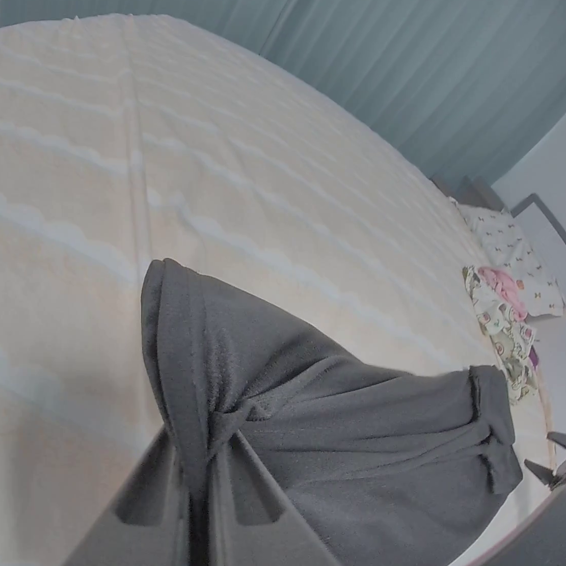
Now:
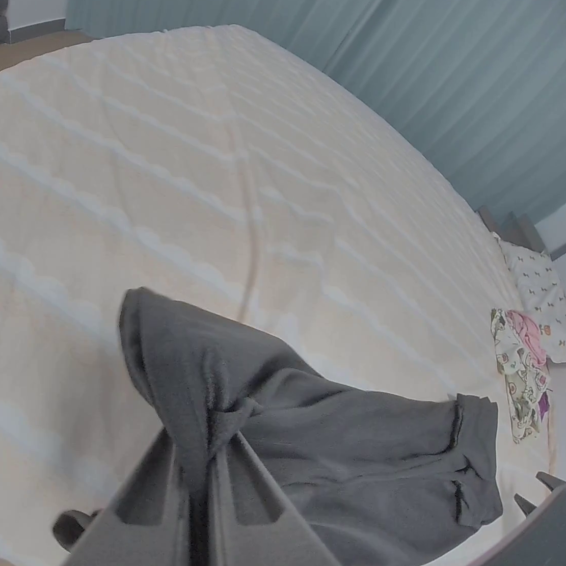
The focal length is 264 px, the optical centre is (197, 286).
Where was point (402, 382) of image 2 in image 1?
[372, 355]
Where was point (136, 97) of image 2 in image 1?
[22, 71]
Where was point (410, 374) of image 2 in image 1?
[382, 343]
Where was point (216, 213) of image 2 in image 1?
[90, 166]
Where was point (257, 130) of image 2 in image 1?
[163, 91]
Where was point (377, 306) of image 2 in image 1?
[325, 263]
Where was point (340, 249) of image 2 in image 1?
[267, 199]
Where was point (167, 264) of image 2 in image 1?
[8, 227]
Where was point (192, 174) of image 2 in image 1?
[67, 132]
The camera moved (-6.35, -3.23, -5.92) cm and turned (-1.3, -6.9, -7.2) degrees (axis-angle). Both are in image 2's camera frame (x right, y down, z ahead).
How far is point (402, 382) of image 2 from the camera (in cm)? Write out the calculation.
In image 1: (372, 355)
Lens distortion: too large to triangulate
Depth ≈ 22.8 cm
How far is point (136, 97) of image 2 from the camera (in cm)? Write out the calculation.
In image 1: (22, 71)
Lens distortion: too large to triangulate
Depth ≈ 29.0 cm
